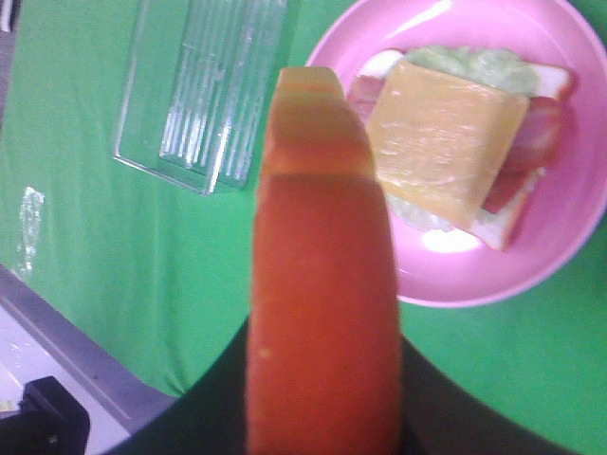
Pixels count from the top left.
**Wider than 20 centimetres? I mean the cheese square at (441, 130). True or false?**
false

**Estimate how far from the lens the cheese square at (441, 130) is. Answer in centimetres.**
That's 28.0 centimetres.

